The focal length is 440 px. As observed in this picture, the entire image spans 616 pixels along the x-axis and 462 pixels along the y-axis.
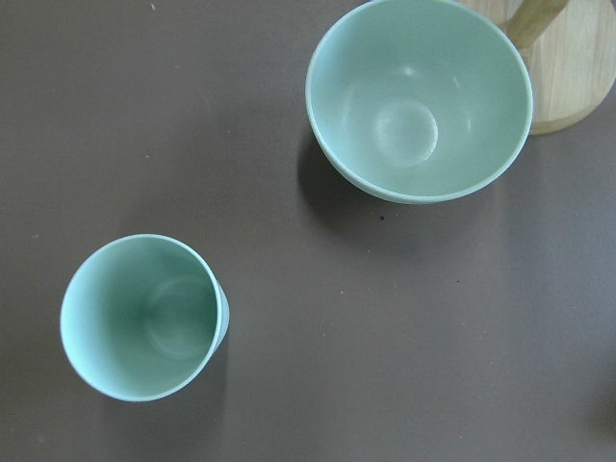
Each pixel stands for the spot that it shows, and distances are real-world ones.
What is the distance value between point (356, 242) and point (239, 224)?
0.263ft

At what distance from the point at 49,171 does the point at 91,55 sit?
0.301ft

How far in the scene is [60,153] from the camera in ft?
1.016

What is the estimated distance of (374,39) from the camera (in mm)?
289

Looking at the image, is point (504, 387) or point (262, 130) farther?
point (262, 130)

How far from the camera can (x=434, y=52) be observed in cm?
29.5

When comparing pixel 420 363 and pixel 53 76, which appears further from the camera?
pixel 53 76

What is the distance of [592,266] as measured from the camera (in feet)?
0.979

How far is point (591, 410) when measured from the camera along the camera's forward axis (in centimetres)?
28.0

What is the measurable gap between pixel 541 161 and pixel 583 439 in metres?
0.183

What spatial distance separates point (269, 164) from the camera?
1.017ft

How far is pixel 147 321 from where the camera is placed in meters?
0.284

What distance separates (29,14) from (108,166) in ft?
0.454

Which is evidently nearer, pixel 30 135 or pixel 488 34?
pixel 488 34

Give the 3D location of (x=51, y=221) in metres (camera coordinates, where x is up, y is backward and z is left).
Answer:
(0.005, -0.300, 0.174)

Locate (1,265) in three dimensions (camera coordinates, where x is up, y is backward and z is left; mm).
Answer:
(-24, -294, 204)

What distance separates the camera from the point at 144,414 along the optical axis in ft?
0.908

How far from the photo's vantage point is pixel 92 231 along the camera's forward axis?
29.9cm

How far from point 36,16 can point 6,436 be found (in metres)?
0.293

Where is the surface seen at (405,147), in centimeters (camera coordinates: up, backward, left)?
(5.7, -30.7, -6.7)

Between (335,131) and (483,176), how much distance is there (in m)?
0.096
